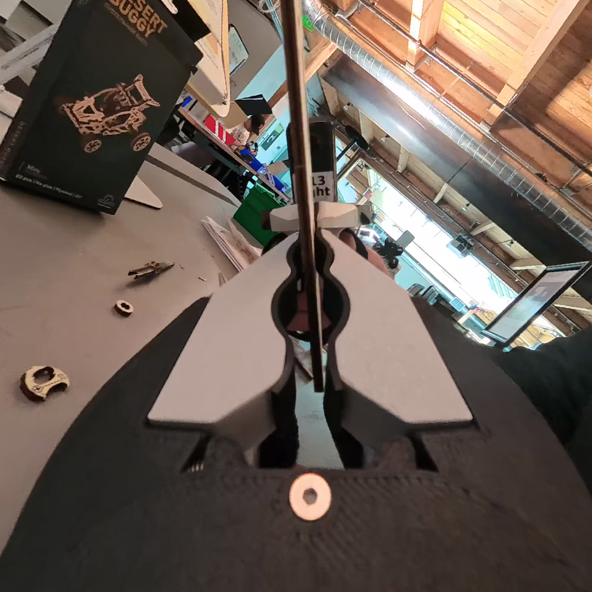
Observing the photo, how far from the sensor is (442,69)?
3.912m

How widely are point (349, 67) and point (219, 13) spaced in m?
5.159

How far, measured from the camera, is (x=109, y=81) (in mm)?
259

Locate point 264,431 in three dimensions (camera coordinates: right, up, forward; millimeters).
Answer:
(-6, -29, 75)

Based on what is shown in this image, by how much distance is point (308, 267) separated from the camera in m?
0.116

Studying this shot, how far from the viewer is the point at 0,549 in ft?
0.383

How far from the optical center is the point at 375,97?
175.17 inches

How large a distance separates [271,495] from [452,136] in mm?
4612

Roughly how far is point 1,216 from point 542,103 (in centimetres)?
479.9

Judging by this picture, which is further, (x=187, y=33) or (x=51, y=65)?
(x=187, y=33)

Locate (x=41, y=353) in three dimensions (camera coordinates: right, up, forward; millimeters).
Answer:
(-126, -27, 175)

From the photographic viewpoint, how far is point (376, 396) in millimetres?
69

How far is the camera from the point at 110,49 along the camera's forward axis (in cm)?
24.6

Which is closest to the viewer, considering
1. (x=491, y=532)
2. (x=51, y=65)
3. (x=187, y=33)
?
(x=491, y=532)

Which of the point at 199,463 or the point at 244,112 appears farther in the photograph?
the point at 244,112

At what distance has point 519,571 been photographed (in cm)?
4.4
